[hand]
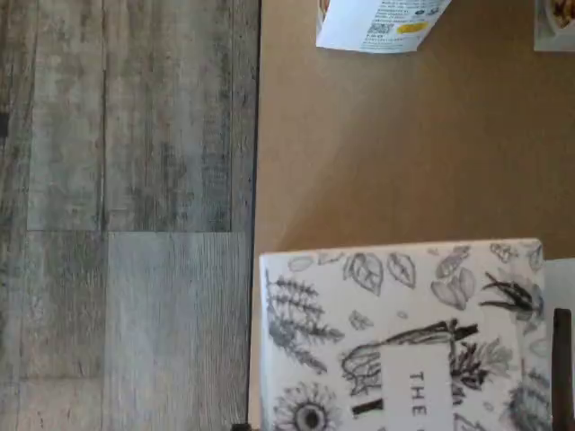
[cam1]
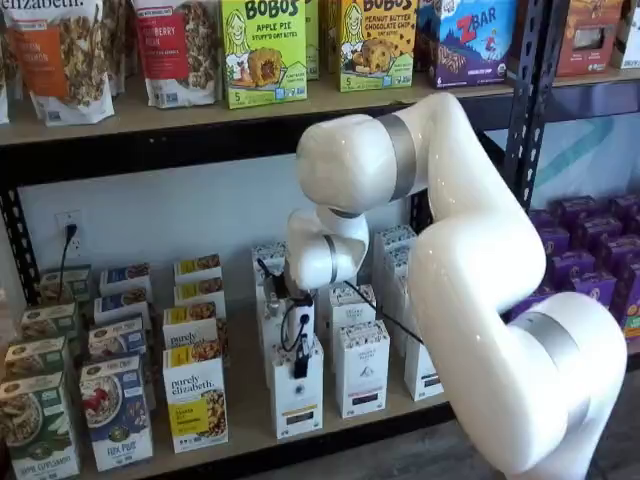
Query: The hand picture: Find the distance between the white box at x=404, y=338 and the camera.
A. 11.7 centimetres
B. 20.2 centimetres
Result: A
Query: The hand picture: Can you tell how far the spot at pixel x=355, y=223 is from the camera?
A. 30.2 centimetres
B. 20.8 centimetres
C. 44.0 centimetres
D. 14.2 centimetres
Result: A
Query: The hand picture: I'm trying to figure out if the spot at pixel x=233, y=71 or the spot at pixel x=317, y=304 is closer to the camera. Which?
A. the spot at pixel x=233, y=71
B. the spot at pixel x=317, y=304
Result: B
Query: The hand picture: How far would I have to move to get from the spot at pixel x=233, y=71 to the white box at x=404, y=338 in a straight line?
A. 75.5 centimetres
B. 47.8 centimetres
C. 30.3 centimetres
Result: C
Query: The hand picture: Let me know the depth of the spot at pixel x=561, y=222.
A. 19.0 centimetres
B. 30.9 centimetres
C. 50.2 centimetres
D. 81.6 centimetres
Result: B
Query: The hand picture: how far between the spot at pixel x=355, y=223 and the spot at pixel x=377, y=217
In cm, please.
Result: 1.3 centimetres.
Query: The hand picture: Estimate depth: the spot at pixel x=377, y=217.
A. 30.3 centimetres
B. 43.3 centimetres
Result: A
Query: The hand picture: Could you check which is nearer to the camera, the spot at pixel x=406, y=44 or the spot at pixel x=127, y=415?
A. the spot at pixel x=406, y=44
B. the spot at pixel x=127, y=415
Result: A
